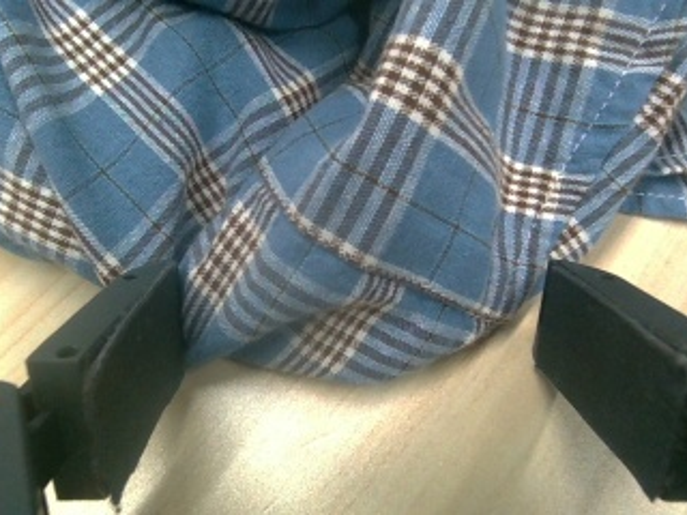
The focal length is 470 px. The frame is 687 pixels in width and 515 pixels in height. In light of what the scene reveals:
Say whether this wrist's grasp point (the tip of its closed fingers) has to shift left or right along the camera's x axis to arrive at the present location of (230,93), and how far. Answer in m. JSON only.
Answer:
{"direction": "left", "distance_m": 0.029}

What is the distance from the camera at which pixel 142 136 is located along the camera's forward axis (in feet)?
0.333

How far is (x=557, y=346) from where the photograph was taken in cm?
8.8

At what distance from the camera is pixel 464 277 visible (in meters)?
0.096

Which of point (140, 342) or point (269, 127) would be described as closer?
point (140, 342)

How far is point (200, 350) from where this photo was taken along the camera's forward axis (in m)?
0.089

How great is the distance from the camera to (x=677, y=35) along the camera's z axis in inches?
4.06

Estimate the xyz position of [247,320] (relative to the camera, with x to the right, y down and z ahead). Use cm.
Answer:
(-1.9, 1.3, 9.2)

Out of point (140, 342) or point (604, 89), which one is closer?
point (140, 342)

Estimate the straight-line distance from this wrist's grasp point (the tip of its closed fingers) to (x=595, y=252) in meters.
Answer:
0.062

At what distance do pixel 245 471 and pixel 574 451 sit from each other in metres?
0.063

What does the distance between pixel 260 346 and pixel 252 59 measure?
0.222ft

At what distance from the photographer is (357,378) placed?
0.099m

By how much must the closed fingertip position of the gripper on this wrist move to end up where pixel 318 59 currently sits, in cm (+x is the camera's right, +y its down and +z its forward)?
(-0.8, -5.7, 0.2)

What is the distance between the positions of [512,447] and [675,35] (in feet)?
0.307

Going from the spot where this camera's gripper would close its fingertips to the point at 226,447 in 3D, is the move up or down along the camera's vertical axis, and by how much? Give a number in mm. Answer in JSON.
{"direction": "down", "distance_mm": 31}

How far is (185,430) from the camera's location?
0.094m

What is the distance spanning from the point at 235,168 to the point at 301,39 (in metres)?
0.036

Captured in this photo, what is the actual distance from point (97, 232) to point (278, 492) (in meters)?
0.066

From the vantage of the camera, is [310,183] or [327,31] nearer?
[310,183]

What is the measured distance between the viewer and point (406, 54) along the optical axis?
0.080m

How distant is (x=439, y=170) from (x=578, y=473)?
0.209 ft

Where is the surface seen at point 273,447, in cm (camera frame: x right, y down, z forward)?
(-1.4, 3.9, 9.4)

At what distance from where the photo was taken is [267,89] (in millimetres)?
111

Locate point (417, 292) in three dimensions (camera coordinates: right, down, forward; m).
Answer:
(0.015, 0.007, 0.095)
